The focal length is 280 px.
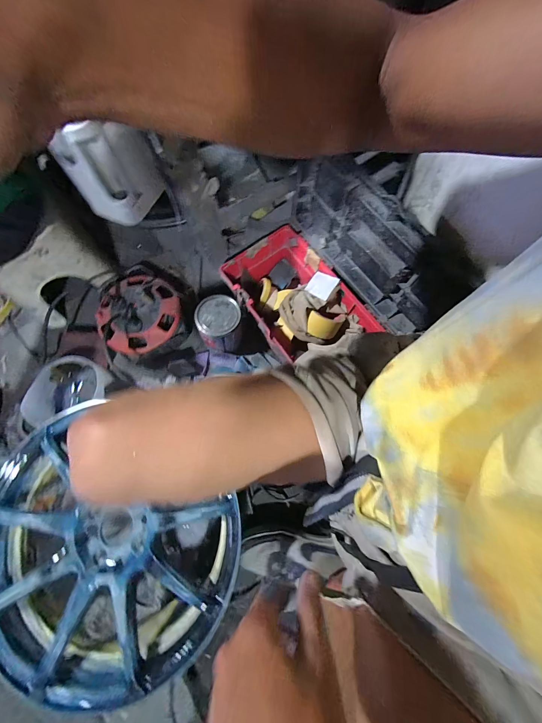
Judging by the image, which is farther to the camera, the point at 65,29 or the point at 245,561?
the point at 245,561

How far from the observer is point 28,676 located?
1.284ft

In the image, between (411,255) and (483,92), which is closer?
(483,92)

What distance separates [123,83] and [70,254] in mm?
616

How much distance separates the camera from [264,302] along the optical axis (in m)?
0.680

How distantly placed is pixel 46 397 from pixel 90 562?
0.374m

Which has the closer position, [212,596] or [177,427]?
[177,427]

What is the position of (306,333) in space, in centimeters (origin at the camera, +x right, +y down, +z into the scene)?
(8.0, -6.5, 63.3)

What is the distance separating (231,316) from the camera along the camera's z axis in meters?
0.635

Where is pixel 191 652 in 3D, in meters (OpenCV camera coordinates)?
(-0.113, 0.416, 0.398)

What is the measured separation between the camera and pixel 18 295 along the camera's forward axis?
2.016 ft

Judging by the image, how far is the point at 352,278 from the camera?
606 millimetres

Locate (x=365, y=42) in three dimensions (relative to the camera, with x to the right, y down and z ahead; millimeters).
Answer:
(62, -208, 182)

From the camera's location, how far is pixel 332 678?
6.58 inches

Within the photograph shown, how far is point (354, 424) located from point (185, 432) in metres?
0.193

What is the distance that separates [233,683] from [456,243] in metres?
0.526

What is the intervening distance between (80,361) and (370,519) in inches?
26.15

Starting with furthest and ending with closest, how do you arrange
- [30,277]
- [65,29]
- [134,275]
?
[134,275] → [30,277] → [65,29]

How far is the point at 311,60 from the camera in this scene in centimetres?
16.8

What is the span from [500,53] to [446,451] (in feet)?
0.866

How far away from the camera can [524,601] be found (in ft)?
0.522

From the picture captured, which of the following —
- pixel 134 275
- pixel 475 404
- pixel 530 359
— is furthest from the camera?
pixel 134 275

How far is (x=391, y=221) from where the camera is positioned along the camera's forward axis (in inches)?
17.52
